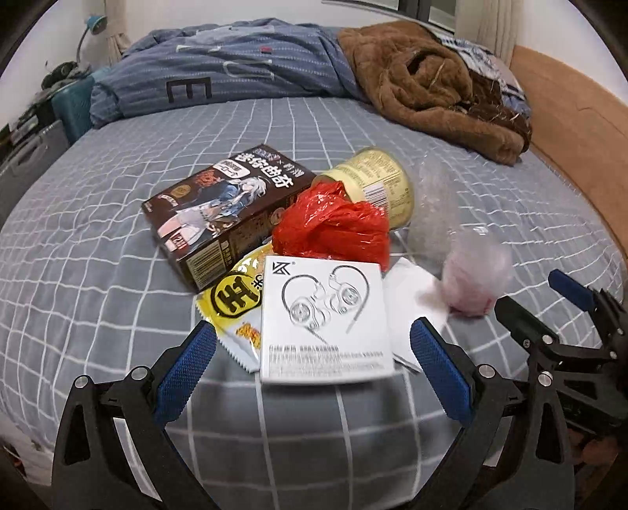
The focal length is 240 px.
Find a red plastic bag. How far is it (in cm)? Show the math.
Position in the image: (324, 225)
Endpoints: (283, 214), (388, 230)
Size in the image = √((388 − 283)² + (230 − 214)²) = 106 px
True size ≈ 6.9 cm
Distance from the camera = focal length × true size / size in the image = 240 × 6.9 / 106 = 15.6 cm
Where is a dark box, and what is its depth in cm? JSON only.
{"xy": [208, 220], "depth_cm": 16.9}
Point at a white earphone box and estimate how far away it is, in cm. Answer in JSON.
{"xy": [324, 310], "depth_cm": 12.5}
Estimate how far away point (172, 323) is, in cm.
15.7
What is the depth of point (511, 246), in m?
0.255
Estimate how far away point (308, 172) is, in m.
0.227
